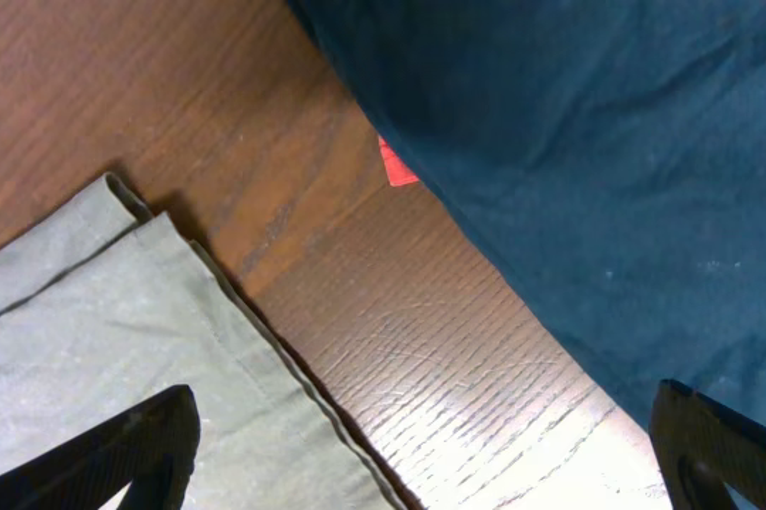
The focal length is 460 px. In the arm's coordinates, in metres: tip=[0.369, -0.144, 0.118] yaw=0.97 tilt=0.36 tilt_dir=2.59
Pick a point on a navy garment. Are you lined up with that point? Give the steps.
Navy garment: pixel (637, 135)
Spot straight below the gripper: (425, 308)
Offset right in the picture ≈ 0.094 m
Offset up in the picture ≈ 0.080 m
Picture right, in the arm's axes = (cos(yaw), sin(yaw)) = (cos(0.97), sin(0.97)) = (0.565, 0.825)
Picture up, in the arm's axes = (-sin(yaw), cos(yaw)) = (-0.825, 0.565)
Move = offset right × picture right + offset up × picture up = 0.094 × (0.565, 0.825) + 0.080 × (-0.825, 0.565) = (-0.013, 0.123) m
New position = tip + move = (0.369, -0.144) + (-0.013, 0.123) = (0.356, -0.021) m
Length of the move = √((-0.013)² + 0.123²) = 0.124 m
Lined up (within 0.02 m)? 0.124 ≥ 0.02, so no
